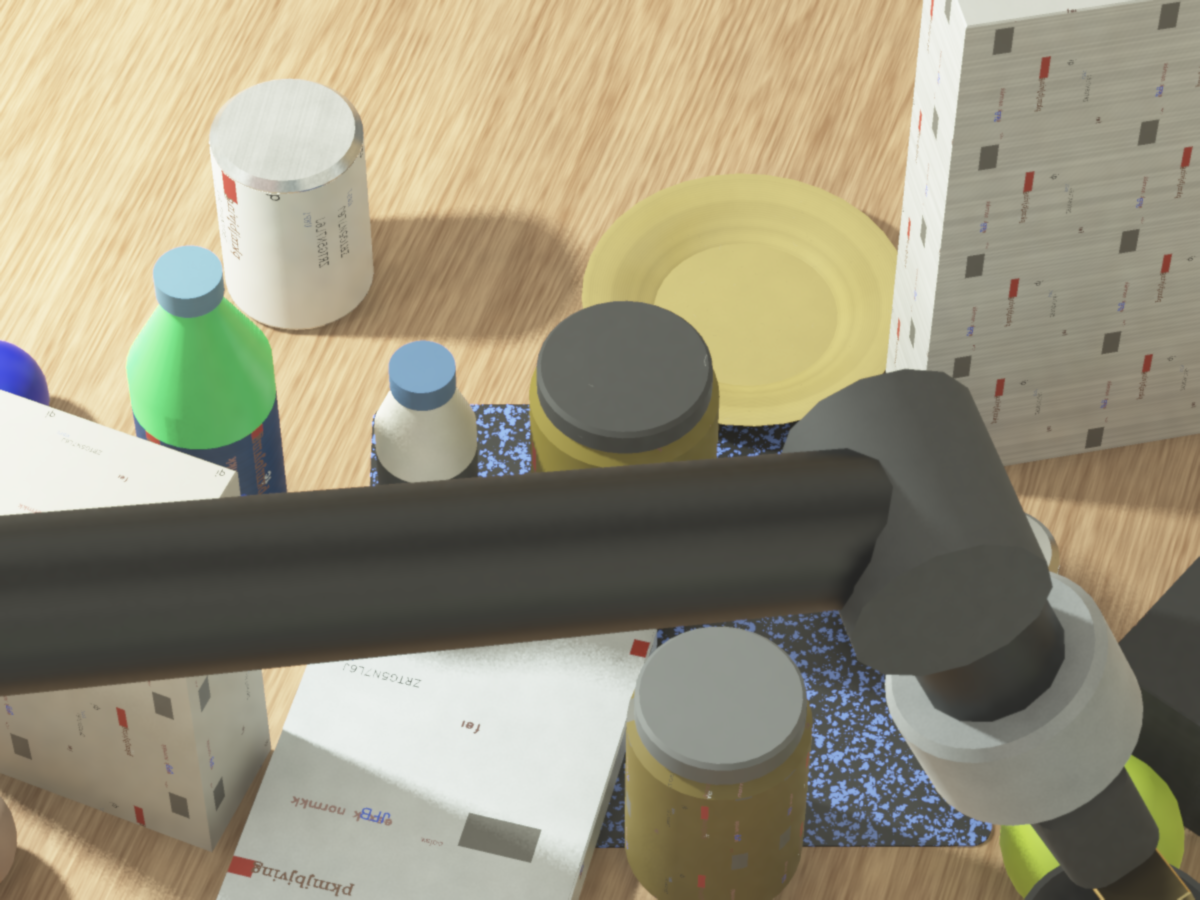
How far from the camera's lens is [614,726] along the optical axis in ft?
5.471

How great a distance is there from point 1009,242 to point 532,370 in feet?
0.923

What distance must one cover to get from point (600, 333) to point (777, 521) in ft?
2.104

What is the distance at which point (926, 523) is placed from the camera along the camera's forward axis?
3.356 ft

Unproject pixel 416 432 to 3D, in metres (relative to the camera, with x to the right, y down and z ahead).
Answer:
(-0.082, -0.008, 1.654)

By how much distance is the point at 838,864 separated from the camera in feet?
5.410

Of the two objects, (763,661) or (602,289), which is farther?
(602,289)

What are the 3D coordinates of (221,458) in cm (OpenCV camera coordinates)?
(-16.8, 0.4, 164.4)

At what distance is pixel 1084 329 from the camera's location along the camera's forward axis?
1.711m

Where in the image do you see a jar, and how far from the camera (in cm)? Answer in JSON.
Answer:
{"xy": [717, 767], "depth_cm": 153.5}

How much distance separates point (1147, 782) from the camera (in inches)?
62.80

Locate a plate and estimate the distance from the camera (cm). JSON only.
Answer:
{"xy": [758, 286], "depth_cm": 184.8}

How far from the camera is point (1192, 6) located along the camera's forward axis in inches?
61.07

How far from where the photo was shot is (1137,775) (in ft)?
5.235

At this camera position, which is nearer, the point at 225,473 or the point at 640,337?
the point at 225,473

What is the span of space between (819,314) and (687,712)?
34.5cm

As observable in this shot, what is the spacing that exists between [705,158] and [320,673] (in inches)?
15.08

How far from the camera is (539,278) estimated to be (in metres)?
1.858

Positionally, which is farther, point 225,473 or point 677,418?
point 677,418
